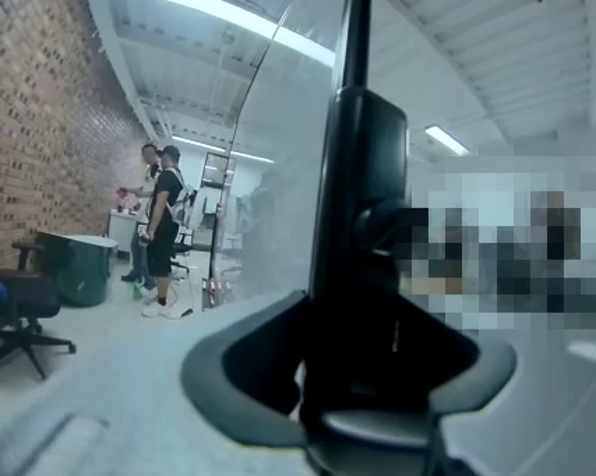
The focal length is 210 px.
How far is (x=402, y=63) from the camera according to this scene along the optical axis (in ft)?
4.278

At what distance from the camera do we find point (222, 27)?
124.3 centimetres

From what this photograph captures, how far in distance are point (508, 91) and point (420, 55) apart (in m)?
1.103

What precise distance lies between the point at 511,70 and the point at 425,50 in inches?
38.38

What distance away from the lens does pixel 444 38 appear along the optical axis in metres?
0.888

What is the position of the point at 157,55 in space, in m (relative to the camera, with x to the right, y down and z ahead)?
(-1.668, -1.854, 1.593)

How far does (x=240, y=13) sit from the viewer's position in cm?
80.8

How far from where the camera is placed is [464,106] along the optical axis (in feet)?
5.177

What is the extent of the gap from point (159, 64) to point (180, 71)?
0.897ft

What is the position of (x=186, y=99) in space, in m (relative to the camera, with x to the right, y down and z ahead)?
(-1.712, -1.889, 2.518)

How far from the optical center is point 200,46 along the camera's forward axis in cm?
148.3

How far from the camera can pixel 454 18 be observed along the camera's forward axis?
0.690 m

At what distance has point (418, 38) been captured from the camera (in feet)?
2.842

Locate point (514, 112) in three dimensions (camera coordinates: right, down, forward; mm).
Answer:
(2487, -1339, 1349)

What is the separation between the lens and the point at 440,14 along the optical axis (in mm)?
708
